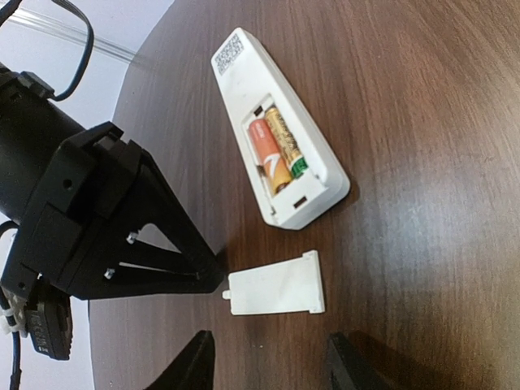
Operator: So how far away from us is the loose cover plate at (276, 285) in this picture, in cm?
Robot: It's roughly 12.9 cm from the lens.
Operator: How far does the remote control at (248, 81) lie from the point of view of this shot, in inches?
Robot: Somewhere near 5.6 in.
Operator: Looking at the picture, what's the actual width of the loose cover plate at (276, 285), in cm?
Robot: 2.5 cm wide.
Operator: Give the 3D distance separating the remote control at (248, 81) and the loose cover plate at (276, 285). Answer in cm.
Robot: The distance is about 11.0 cm.
